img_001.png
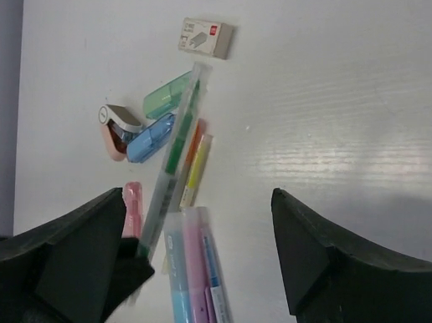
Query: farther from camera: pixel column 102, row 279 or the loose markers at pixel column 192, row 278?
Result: When pixel column 102, row 279 and the loose markers at pixel column 192, row 278 are compared by camera distance, the farther is the loose markers at pixel column 192, row 278.
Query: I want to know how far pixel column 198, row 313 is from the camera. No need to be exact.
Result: From the lens, pixel column 198, row 313 is about 287 millimeters away.
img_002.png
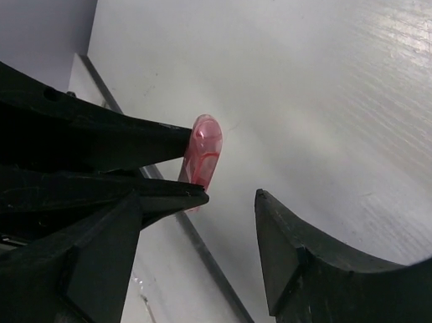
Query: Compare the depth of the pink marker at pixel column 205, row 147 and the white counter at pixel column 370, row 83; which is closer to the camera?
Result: Weighing the pink marker at pixel column 205, row 147 against the white counter at pixel column 370, row 83 for camera distance, the nearer is the pink marker.
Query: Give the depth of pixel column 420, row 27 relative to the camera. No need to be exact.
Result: The z-distance from the camera to pixel column 420, row 27 is 164 millimeters.
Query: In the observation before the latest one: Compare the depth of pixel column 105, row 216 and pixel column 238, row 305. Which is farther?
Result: Looking at pixel column 105, row 216 and pixel column 238, row 305, the one further back is pixel column 238, row 305.
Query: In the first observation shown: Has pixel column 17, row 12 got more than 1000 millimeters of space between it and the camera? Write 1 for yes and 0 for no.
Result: 0
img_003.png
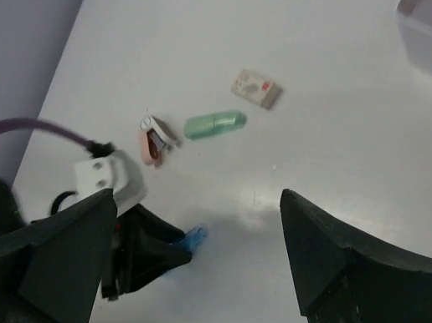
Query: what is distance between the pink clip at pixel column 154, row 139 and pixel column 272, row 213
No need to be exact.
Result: The estimated distance from pixel column 272, row 213 to the pink clip at pixel column 154, row 139 is 196 millimeters.
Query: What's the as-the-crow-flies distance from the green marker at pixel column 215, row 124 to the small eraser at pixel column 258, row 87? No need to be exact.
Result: The vector from the green marker at pixel column 215, row 124 to the small eraser at pixel column 258, row 87 has a length of 69 millimeters.
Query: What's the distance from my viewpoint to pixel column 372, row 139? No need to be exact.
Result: The distance from the camera to pixel column 372, row 139 is 302 millimeters.
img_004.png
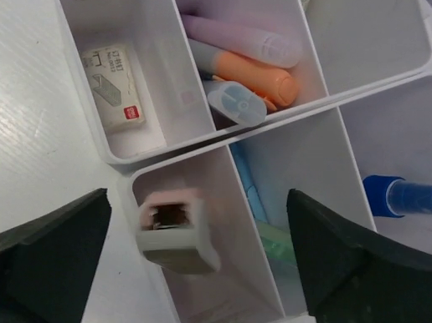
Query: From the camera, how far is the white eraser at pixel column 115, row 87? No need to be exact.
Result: Looking through the camera, the white eraser at pixel column 115, row 87 is about 209 millimeters away.
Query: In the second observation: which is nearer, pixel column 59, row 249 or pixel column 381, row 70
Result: Between pixel column 59, row 249 and pixel column 381, row 70, the one that comes first in depth is pixel column 59, row 249.
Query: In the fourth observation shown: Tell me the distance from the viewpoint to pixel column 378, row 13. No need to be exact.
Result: Pixel column 378, row 13 sits 165 millimeters from the camera.
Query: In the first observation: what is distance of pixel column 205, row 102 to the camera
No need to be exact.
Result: Measured from the camera, pixel column 205, row 102 is 315 millimeters away.
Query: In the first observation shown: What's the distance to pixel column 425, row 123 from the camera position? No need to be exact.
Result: Pixel column 425, row 123 lies at roughly 193 millimeters from the camera.
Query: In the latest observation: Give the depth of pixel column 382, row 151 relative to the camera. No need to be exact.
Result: The depth of pixel column 382, row 151 is 191 millimeters.
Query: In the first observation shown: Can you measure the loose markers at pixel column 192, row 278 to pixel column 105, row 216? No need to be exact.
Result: The Euclidean distance from the loose markers at pixel column 192, row 278 to pixel column 105, row 216 measures 191 millimeters.
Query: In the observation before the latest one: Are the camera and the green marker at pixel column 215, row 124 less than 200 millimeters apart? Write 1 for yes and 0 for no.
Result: 0
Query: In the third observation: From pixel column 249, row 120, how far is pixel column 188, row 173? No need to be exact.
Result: Measured in 3D, the distance from pixel column 249, row 120 to pixel column 188, row 173 is 104 millimeters.
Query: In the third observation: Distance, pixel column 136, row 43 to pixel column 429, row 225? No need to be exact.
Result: The Euclidean distance from pixel column 136, row 43 to pixel column 429, row 225 measures 512 millimeters.
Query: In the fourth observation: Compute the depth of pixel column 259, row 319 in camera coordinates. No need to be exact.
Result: From the lens, pixel column 259, row 319 is about 166 millimeters away.
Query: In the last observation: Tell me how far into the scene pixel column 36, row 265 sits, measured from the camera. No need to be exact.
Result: Looking through the camera, pixel column 36, row 265 is about 87 millimeters away.
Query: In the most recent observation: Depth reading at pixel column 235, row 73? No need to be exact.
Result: Seen from the camera, pixel column 235, row 73 lies at a depth of 165 millimeters.
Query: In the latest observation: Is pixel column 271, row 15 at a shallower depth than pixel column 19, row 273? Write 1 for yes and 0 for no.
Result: 0
